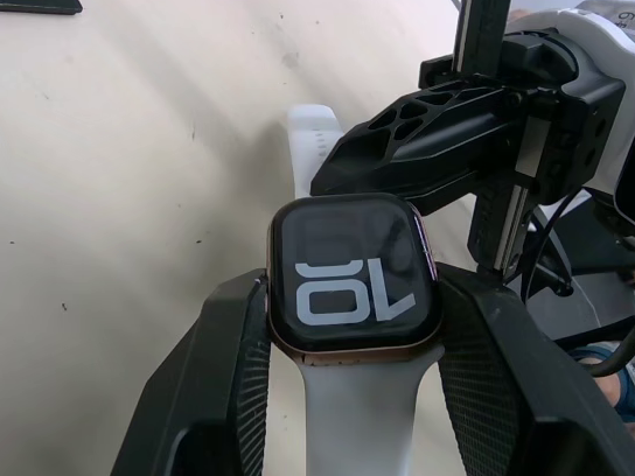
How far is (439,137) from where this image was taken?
0.399 ft

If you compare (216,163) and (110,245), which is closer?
(110,245)

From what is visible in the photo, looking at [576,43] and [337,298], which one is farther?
[576,43]

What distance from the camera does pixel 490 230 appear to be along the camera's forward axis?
166 mm

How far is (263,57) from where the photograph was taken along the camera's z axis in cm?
22.9

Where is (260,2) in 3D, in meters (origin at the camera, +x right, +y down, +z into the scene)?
(-0.031, -0.128, 0.249)

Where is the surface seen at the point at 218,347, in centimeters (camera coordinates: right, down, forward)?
(-1.5, 1.6, 6.8)

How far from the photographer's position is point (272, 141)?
20.7cm

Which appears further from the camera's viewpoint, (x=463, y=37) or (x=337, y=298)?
(x=463, y=37)

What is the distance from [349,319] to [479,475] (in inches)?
1.29

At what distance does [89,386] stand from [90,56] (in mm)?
110

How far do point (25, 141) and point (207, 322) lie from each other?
93mm

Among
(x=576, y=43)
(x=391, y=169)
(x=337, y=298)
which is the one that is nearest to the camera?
(x=337, y=298)

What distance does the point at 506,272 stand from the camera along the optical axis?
0.567 feet

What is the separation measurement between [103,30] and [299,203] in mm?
118

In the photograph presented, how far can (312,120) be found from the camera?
0.180 meters

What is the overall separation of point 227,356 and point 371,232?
0.043 metres

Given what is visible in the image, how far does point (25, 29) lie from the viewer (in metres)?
0.142

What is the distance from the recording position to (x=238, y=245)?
168mm

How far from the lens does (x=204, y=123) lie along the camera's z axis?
0.181 m

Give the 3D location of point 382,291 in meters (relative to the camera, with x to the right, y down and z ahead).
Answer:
(0.012, 0.010, 0.088)

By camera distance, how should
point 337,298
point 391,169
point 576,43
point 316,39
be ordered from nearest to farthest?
point 337,298, point 391,169, point 576,43, point 316,39

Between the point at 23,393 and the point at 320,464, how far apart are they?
0.070m
